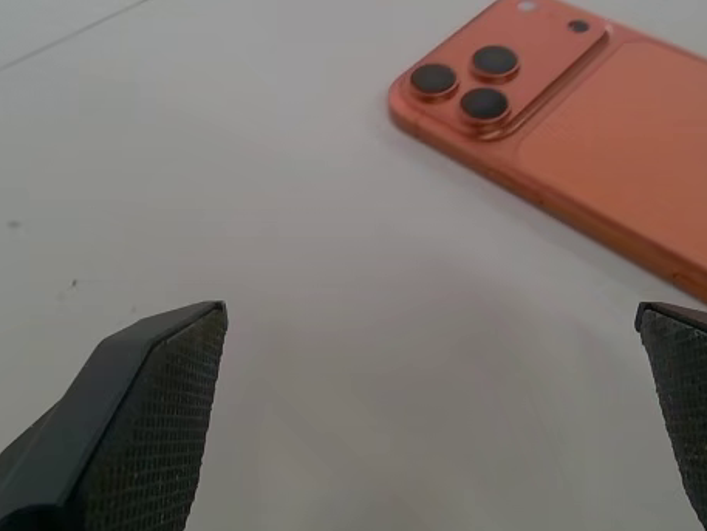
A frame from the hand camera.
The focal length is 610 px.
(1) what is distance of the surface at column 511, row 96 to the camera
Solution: 17.8 cm
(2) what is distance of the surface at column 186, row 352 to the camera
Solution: 8.6 cm
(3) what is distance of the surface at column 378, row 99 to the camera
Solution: 20.8 cm
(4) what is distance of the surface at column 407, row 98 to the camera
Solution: 18.7 cm
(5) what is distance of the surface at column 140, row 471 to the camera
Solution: 6.8 cm
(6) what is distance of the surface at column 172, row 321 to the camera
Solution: 8.8 cm
